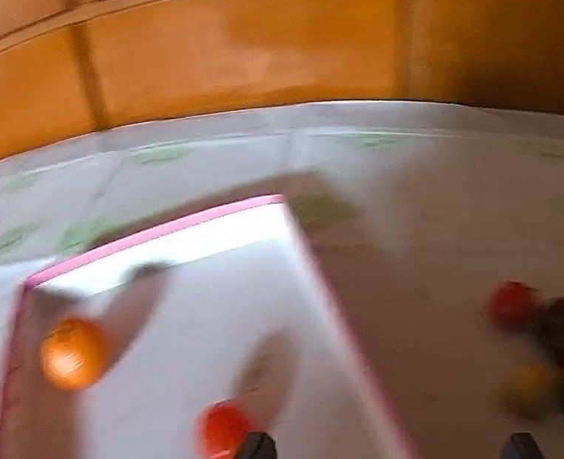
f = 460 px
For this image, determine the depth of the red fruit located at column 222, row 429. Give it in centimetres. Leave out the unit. 17.3
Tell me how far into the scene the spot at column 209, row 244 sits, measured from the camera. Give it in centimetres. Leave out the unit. 29.5
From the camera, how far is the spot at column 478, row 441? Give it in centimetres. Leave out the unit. 17.4
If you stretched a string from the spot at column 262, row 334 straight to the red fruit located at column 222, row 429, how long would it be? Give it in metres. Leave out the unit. 0.072
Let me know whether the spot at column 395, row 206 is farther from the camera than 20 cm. yes
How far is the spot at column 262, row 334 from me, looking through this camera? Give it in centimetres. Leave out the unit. 23.9
